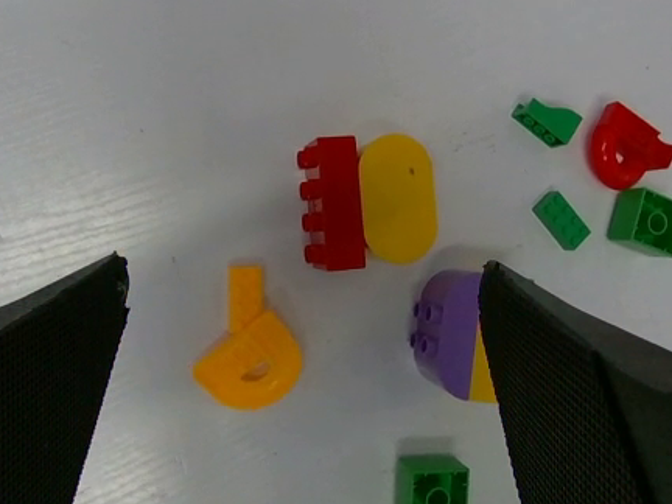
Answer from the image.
**Question:** Coming at the purple lego brick near (442, 341) from the side opposite the gripper: is that from the right or left in the image?
**Answer:** right

**Question:** A caption banner slides in from one edge of the photo. From which edge, bottom or top, must it come to cover the green brick near (431, 483) before the purple lego brick near (442, 341)?
**Answer:** bottom

**Question:** Plotting raw top-origin pixel (x, y) centers on a standard y-up chart, which point sits nearer the chart's bottom, the green brick near (431, 483) or the purple lego brick near (442, 341)?
**Answer:** the purple lego brick

